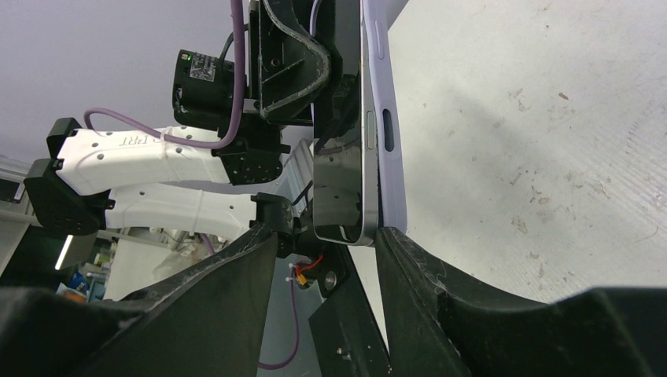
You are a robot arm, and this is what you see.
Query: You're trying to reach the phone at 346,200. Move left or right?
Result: Right
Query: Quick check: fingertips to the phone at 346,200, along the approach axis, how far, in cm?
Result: 2.4 cm
